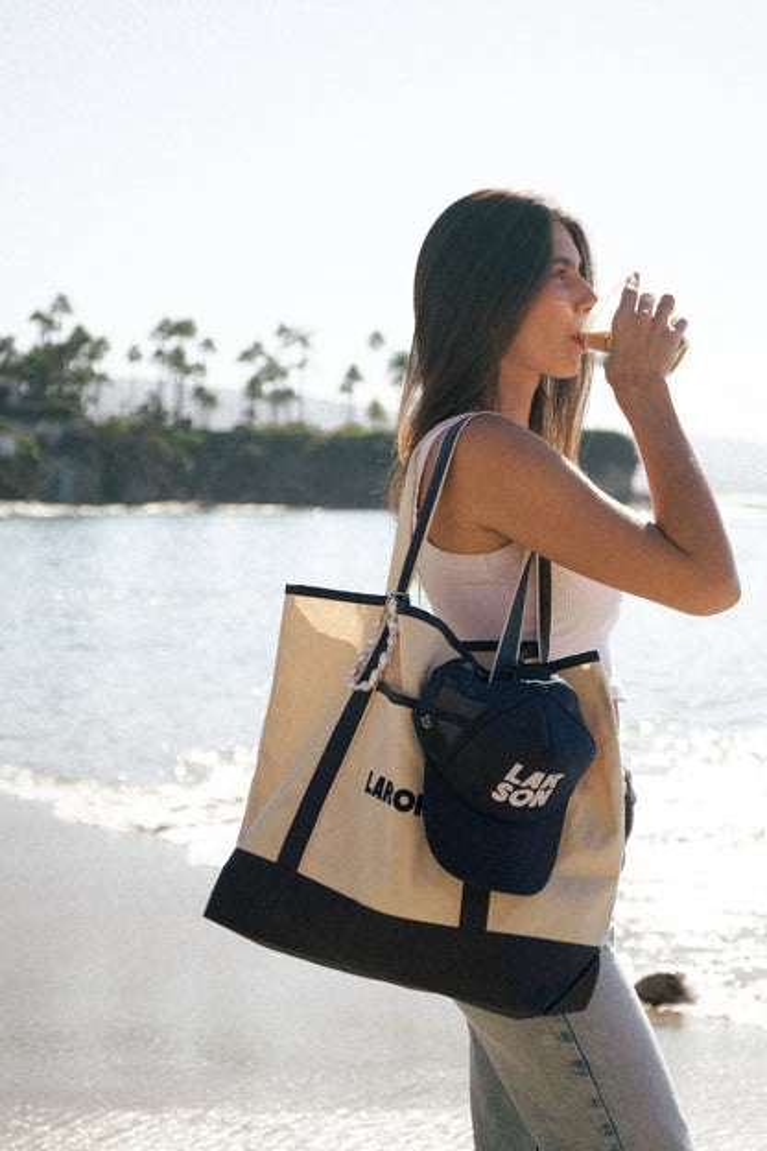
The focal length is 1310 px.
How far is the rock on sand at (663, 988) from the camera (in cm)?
401.6
